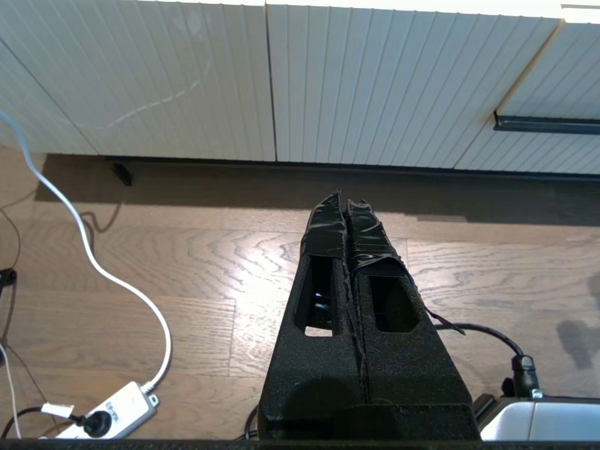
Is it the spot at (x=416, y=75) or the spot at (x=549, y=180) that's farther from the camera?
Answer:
The spot at (x=549, y=180).
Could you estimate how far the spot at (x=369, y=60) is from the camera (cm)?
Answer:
47.2 centimeters.
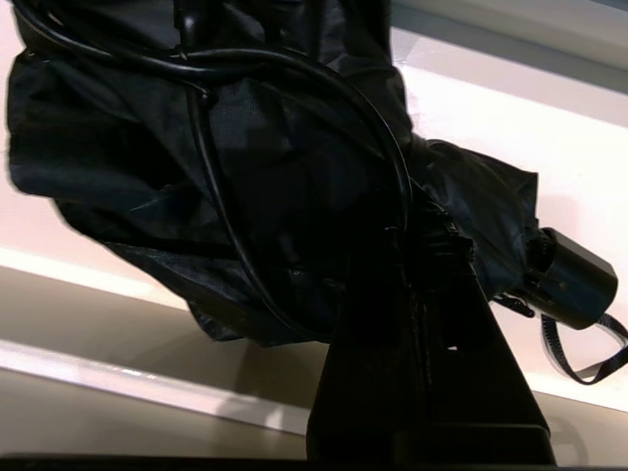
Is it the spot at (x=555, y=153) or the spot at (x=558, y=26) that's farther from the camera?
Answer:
The spot at (x=555, y=153).
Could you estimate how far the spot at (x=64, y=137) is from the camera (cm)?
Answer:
14.5 centimeters.
